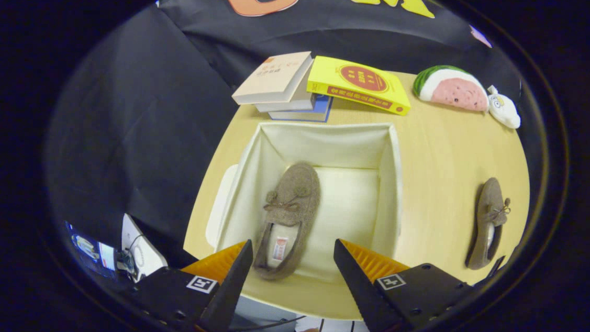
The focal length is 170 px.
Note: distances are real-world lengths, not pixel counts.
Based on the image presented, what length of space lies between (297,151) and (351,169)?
11.5 centimetres

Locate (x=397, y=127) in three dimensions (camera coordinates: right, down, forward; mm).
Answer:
(249, -109, 346)

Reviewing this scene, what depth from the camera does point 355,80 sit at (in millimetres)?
347

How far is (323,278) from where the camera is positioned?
0.23 metres

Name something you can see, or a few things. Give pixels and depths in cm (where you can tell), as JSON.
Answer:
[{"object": "smooth cloth-lined storage box", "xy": [392, 186], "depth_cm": 16.8}, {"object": "matt wood-grain table", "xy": [444, 154]}]

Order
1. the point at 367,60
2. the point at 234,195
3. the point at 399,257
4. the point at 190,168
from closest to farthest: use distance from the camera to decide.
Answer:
1. the point at 234,195
2. the point at 399,257
3. the point at 367,60
4. the point at 190,168

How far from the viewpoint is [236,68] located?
0.68 meters

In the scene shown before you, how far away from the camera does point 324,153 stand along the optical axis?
0.873 feet

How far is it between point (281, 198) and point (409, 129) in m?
0.35

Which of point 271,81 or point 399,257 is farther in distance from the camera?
point 271,81

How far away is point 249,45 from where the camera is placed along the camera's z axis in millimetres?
547

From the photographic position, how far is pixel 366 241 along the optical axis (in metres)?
0.24

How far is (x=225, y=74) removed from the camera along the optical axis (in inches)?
27.82

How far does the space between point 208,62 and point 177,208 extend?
879 millimetres

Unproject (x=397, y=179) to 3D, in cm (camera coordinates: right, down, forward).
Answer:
(10.5, 1.5, 15.0)

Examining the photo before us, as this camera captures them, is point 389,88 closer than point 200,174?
Yes

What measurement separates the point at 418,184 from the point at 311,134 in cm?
25.2

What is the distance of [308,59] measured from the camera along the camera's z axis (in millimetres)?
428
